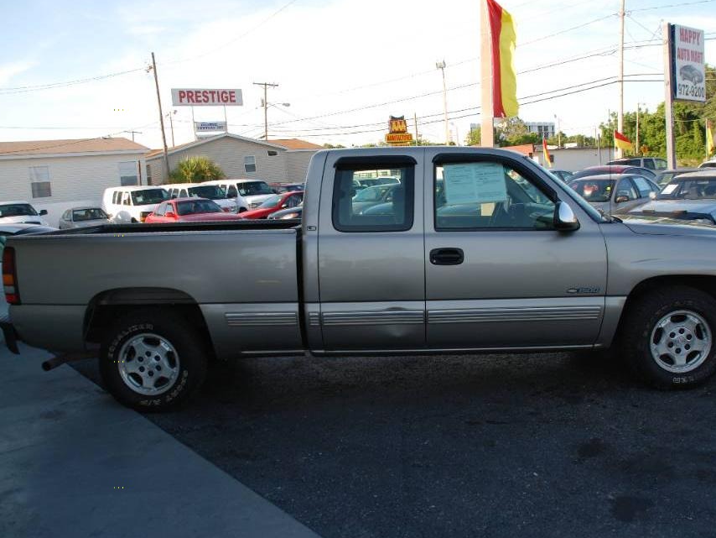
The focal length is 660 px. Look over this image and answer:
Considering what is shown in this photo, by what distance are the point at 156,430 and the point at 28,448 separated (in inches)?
33.4

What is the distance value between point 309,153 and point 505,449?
42176 millimetres

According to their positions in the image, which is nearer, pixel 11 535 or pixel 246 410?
pixel 11 535

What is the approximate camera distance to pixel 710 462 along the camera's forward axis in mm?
3885

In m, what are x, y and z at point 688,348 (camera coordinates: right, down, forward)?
(2.52, 0.61, 4.97)

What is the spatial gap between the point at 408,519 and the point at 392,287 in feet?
5.83

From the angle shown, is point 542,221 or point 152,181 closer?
point 542,221

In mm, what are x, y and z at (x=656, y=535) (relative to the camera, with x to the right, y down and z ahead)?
(1438, 1286, 3157)

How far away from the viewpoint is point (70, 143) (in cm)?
3834

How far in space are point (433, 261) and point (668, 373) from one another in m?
2.01

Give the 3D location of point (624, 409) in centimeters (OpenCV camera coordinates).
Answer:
(193, 102, 474)

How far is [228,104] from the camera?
165 ft

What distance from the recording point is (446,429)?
4561 millimetres

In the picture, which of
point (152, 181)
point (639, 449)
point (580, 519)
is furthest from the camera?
point (152, 181)

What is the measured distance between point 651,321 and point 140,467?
3.74 meters

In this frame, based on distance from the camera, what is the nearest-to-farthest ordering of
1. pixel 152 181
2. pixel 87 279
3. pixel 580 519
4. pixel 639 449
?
pixel 580 519 < pixel 639 449 < pixel 87 279 < pixel 152 181

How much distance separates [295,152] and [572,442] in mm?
41404

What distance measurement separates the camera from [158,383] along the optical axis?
17.1 ft

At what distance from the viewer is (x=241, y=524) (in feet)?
11.4

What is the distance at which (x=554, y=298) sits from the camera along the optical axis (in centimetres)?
479

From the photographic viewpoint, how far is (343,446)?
4.39 meters

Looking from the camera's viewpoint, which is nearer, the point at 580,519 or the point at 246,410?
the point at 580,519

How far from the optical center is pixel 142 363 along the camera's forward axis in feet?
16.9
